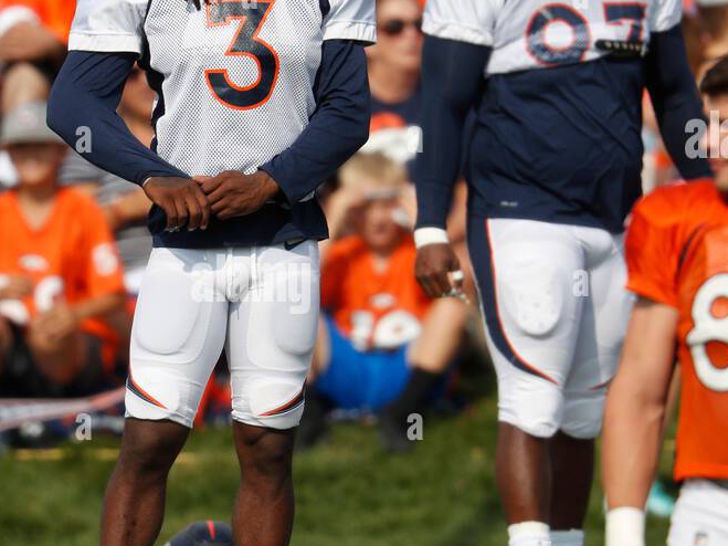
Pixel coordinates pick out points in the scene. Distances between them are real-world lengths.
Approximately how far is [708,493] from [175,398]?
7.48ft

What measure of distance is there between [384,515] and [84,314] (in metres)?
1.91

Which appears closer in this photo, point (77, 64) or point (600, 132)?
point (77, 64)

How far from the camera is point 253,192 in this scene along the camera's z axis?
21.9 ft

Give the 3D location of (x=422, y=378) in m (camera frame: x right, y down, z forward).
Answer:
(0.31, 0.56, 12.86)

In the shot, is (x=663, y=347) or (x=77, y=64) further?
(x=77, y=64)

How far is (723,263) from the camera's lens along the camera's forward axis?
490cm

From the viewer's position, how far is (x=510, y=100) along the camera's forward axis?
28.2 feet

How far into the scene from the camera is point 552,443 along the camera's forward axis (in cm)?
899

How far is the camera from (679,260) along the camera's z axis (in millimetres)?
4952

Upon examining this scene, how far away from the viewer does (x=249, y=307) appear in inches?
269

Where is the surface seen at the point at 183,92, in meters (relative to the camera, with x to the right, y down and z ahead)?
(-0.51, -0.52, 6.87)

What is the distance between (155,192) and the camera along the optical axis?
667 centimetres

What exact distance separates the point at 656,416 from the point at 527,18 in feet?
12.3

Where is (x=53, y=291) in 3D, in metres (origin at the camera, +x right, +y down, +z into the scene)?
(-1.67, 0.10, 12.88)

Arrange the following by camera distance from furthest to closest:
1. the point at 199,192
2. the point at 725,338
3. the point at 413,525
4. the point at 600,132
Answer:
the point at 413,525
the point at 600,132
the point at 199,192
the point at 725,338

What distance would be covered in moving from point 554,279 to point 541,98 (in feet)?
2.13

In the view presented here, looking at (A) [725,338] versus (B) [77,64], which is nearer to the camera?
(A) [725,338]

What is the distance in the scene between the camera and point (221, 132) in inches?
270

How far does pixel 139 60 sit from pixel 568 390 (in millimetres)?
2474

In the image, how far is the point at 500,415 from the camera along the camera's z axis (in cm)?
859

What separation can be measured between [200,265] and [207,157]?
0.31m

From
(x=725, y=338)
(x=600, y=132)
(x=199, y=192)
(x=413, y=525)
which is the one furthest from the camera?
(x=413, y=525)
